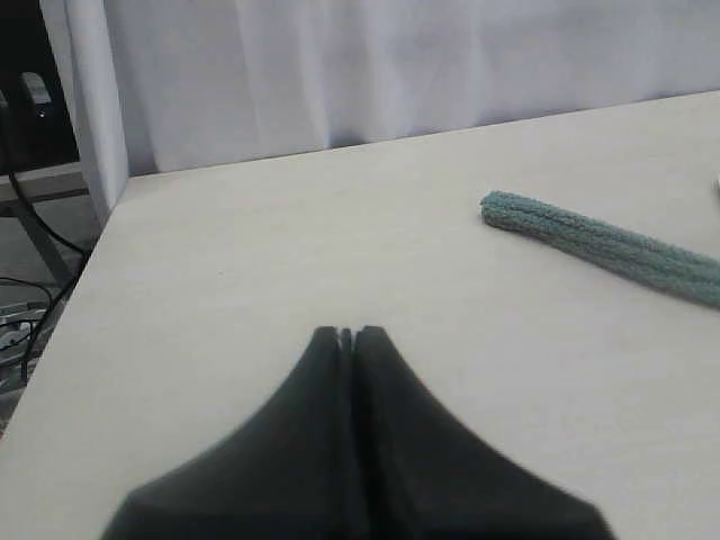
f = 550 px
Depth of point (393, 47) from the viewer? In mm, please.
~627 mm
how far is point (336, 298) from point (273, 351) in real life
In mm, please.
~68 mm
Does point (500, 48) appear closer to the camera than point (336, 298) in this picture? (yes/no)
No
What distance separates point (597, 128) from the camera? In mm, please.
~638 mm
